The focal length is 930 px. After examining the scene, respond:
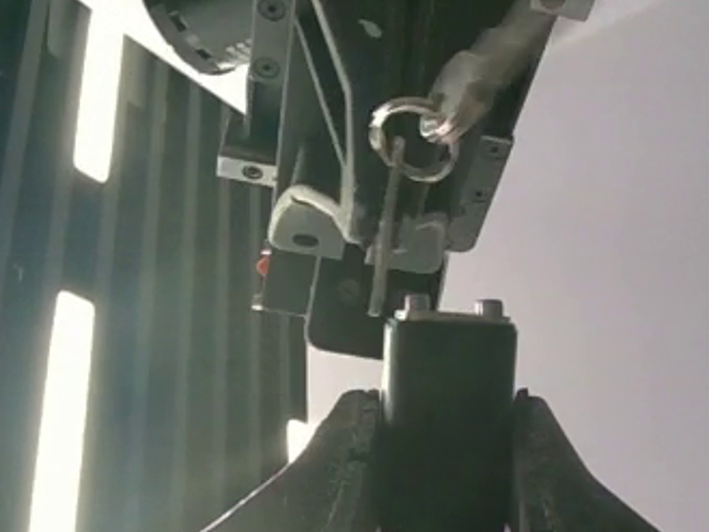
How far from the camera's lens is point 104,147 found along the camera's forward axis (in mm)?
2833

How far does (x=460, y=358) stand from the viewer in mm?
128

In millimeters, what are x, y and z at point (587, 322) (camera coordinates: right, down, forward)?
(237, 57, 924)

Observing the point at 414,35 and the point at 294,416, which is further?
the point at 294,416

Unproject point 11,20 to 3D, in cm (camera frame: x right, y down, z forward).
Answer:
(-94.6, -68.4, 274.3)

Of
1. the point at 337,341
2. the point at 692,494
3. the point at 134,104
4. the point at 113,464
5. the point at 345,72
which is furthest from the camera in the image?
the point at 134,104

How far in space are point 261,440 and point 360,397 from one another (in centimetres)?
281.2

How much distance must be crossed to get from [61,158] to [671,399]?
2180mm

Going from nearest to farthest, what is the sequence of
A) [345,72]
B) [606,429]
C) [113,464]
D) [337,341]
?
[345,72] < [337,341] < [606,429] < [113,464]

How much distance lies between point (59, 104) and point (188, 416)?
3.131 ft

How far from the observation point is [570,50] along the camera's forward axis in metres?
1.08

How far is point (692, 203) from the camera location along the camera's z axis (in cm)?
90.7

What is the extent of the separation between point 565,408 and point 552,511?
0.83 meters

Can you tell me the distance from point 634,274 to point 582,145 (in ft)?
0.58

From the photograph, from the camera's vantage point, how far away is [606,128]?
100.6 centimetres

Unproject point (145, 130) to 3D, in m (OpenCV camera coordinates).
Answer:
(-0.640, -0.421, 3.015)

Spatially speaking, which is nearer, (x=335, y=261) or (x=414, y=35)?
(x=414, y=35)

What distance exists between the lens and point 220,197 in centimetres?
319.2

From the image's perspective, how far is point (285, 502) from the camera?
96mm

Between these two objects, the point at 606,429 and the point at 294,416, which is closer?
the point at 606,429

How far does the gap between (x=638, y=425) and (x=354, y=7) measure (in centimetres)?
73.9

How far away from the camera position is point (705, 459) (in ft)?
2.61

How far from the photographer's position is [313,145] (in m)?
0.24
